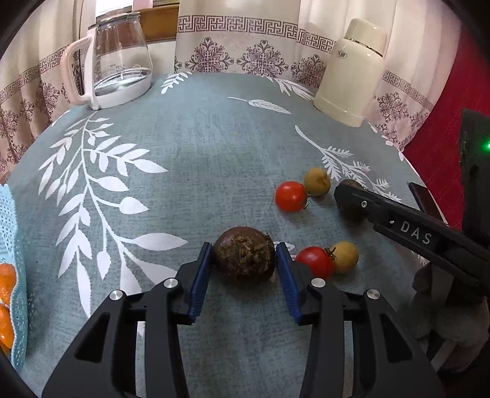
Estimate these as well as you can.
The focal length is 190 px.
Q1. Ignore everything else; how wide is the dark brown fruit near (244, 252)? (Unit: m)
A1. Around 0.037 m.

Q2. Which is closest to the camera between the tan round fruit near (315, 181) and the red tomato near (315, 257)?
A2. The red tomato.

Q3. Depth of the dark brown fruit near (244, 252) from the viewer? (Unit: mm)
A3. Around 107 mm.

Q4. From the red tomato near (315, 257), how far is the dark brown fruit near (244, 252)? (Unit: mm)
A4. Around 48 mm.

